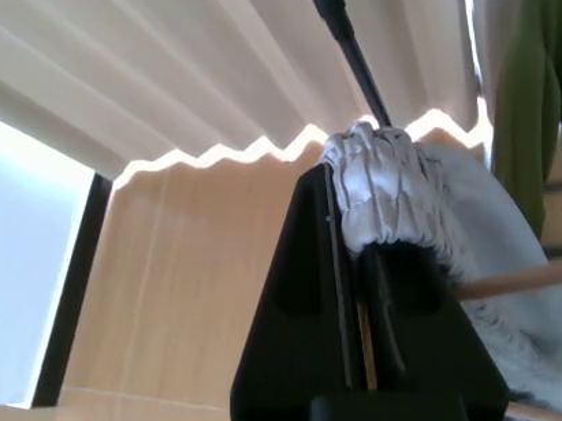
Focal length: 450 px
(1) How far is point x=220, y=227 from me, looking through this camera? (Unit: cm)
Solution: about 147.9 cm
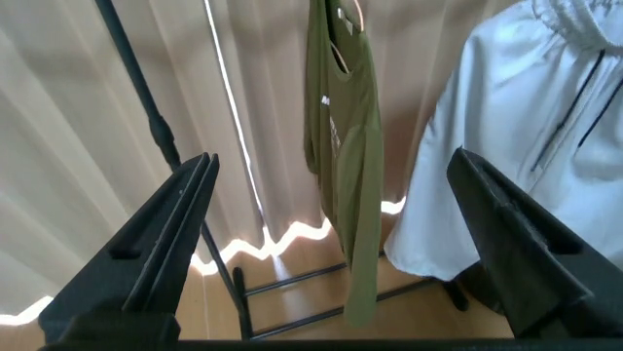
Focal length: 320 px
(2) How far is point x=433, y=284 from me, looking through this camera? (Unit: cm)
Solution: about 116.0 cm
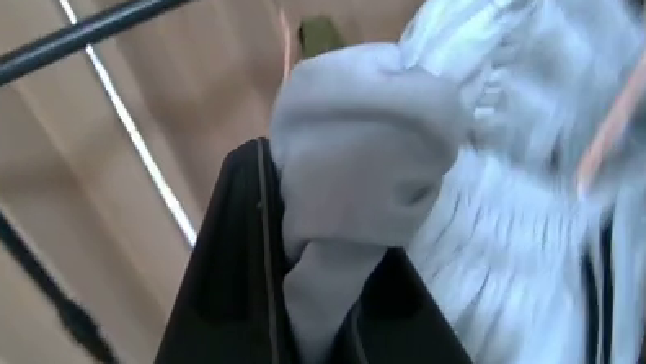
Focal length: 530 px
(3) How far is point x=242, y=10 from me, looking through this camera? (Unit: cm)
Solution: about 67.2 cm
